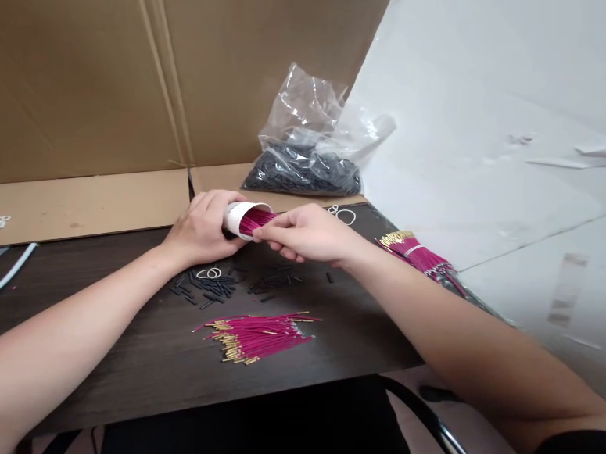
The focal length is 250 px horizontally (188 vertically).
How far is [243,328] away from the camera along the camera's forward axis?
0.283 metres

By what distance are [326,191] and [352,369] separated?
1.166ft

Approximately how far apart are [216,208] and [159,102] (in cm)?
26.3

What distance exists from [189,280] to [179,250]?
0.212 ft

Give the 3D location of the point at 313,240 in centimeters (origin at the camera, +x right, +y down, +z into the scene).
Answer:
(1.0, 1.8, 26.7)

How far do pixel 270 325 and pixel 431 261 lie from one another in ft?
0.843

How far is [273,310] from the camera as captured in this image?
320 millimetres

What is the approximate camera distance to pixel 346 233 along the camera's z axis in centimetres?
28.1

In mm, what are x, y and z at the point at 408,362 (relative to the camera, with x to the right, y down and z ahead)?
(118, 207, 315)

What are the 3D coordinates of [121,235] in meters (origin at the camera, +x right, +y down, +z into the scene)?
(-0.289, 0.018, 0.346)

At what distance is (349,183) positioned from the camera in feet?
1.595

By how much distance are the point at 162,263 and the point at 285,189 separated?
0.907 feet

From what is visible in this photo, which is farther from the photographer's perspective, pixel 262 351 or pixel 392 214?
pixel 392 214

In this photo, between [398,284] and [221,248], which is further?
[221,248]

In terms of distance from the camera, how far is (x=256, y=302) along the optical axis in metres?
0.324

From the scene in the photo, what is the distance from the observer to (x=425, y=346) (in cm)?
28.4

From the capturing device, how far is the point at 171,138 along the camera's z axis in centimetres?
42.5

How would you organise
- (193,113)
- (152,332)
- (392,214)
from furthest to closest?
(392,214) → (193,113) → (152,332)

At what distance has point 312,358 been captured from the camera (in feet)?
0.937

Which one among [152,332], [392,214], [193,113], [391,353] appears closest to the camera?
[152,332]

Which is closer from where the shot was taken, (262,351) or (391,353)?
(262,351)

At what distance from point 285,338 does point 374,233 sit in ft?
0.963

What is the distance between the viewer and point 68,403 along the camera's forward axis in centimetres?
19.2
